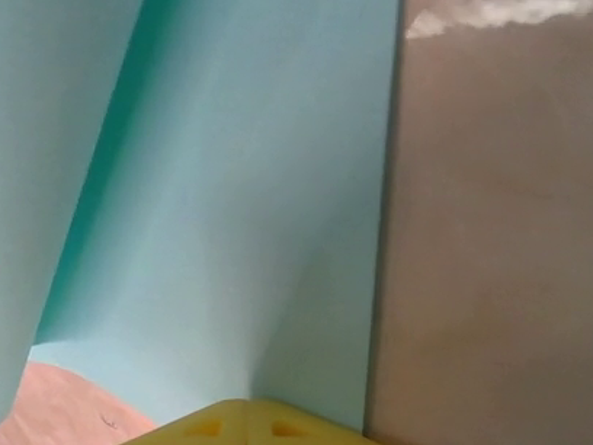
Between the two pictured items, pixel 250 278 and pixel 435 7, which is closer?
pixel 435 7

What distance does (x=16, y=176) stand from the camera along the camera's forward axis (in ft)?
0.248

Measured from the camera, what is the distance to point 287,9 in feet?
0.218

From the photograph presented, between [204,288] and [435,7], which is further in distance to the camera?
[204,288]

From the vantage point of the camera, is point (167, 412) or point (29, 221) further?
point (167, 412)

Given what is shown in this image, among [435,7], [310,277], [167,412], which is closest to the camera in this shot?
[435,7]

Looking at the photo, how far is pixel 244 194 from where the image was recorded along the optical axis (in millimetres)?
80

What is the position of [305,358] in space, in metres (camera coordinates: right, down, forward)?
(0.001, 0.020, 0.084)

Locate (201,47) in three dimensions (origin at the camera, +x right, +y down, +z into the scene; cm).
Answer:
(-1.3, -2.3, 7.5)

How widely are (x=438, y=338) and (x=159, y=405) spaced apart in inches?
2.49

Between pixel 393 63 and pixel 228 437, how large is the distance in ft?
0.171

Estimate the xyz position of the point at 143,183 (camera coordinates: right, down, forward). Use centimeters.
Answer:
(-2.5, -0.6, 9.1)

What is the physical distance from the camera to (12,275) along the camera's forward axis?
0.085 meters

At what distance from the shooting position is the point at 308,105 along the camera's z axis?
0.069 metres

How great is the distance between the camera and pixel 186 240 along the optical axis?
9.0cm

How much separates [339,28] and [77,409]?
110 millimetres

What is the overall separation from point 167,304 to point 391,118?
0.176 ft

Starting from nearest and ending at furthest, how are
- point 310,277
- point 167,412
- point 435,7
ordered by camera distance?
point 435,7, point 310,277, point 167,412

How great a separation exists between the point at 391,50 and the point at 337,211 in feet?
0.068

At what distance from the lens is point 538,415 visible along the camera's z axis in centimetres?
6.6

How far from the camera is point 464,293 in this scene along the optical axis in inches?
2.61

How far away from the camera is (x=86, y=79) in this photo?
0.072 meters
